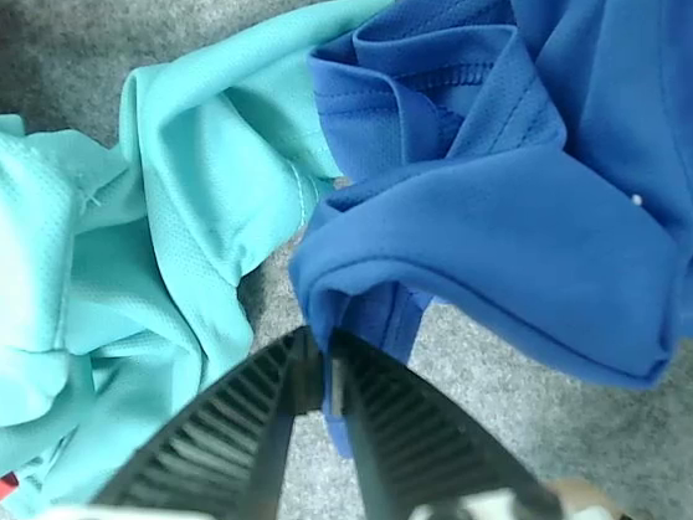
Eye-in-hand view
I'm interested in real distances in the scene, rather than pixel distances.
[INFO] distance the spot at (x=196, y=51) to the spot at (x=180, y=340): 93 mm
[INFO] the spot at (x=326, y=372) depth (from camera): 126 mm
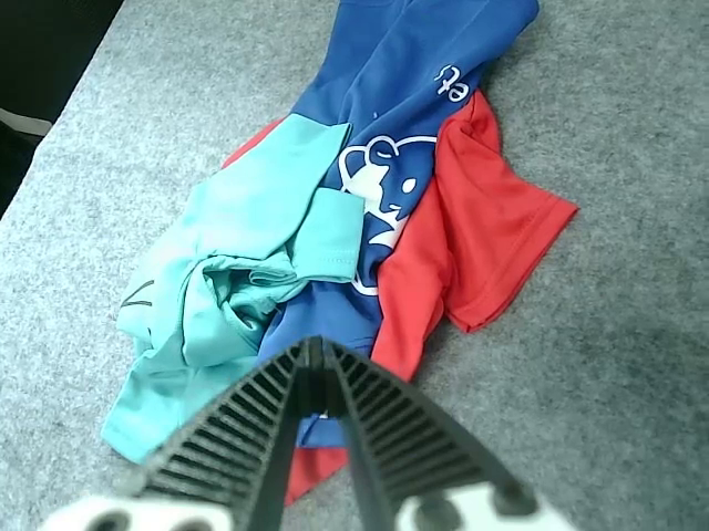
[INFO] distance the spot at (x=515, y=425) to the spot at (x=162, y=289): 218 mm
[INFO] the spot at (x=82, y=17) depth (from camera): 527 mm
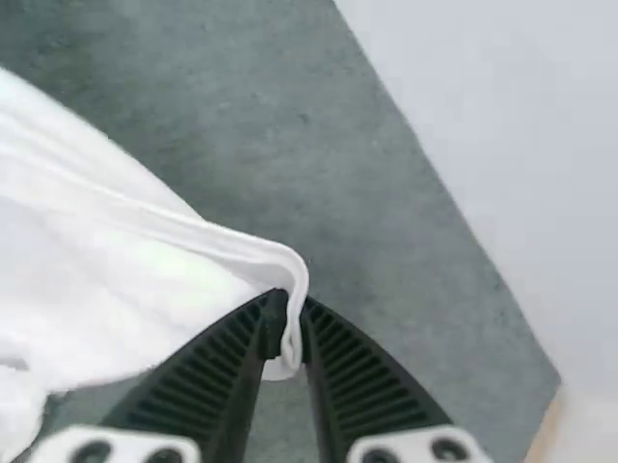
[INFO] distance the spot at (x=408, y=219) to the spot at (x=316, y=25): 193 mm
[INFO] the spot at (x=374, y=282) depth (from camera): 399 mm
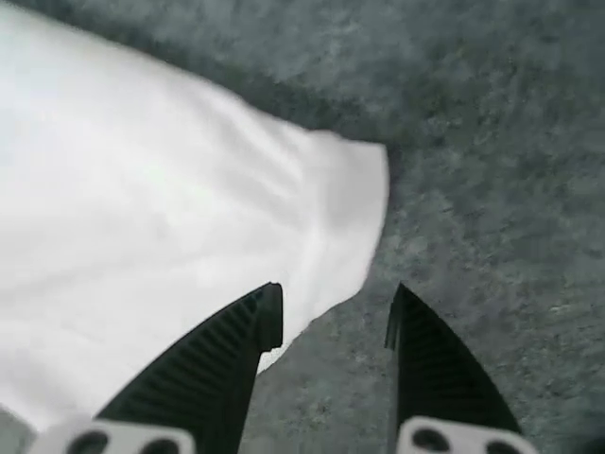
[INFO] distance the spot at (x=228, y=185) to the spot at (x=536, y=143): 110 mm
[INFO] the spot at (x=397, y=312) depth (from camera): 118 mm
